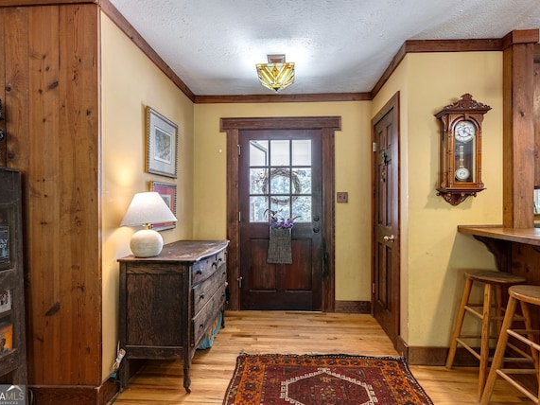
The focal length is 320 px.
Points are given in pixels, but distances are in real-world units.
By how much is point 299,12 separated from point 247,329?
2615 mm

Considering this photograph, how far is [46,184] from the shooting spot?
5.90 ft

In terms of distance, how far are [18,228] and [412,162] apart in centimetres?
255

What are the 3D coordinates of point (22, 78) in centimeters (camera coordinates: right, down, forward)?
(-142, -71, 180)

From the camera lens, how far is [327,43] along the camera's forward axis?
2.35 meters

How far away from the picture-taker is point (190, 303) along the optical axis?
2.01 meters

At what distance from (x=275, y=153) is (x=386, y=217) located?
4.40 feet

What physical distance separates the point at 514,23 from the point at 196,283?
2.76m

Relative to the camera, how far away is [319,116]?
3.47 m

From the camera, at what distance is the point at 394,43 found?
237 cm

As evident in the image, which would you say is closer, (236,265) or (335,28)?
(335,28)

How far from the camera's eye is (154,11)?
1.96 m

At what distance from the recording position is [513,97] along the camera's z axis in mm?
2283

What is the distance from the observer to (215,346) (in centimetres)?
262

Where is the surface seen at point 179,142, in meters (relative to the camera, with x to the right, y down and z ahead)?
(-0.89, -0.59, 3.09)

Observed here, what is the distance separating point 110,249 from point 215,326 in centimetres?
127

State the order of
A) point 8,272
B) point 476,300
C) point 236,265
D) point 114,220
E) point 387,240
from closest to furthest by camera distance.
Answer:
point 8,272 → point 114,220 → point 476,300 → point 387,240 → point 236,265

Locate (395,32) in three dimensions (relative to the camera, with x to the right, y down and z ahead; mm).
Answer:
(880, -1190, 2226)

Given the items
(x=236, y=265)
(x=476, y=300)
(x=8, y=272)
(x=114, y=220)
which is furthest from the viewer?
(x=236, y=265)

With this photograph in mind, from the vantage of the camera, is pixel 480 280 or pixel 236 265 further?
pixel 236 265

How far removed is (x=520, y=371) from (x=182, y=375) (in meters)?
2.04

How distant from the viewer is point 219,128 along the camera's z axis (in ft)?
11.6

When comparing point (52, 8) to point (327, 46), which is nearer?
point (52, 8)
